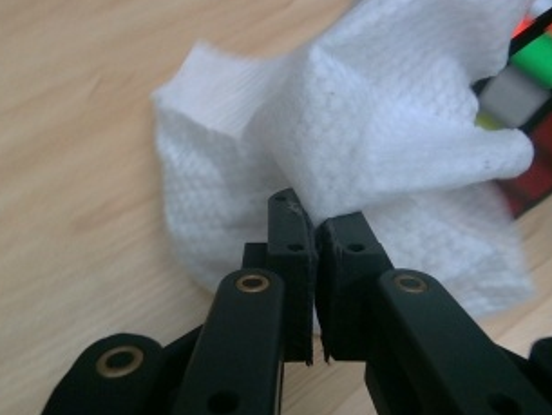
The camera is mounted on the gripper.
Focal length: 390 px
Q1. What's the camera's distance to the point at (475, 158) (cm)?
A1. 9.2

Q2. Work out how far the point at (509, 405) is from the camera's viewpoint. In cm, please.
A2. 4.6

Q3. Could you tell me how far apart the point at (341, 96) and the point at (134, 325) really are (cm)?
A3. 9.6

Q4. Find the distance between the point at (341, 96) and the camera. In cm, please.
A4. 9.3

